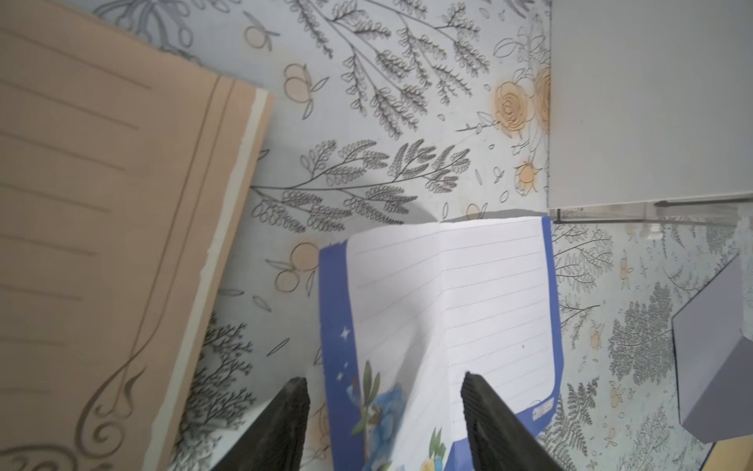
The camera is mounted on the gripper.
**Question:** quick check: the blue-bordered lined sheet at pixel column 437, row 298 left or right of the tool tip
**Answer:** right

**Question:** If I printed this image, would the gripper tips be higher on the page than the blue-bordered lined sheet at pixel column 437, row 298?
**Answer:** no

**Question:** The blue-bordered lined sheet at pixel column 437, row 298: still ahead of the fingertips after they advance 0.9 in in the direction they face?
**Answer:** yes

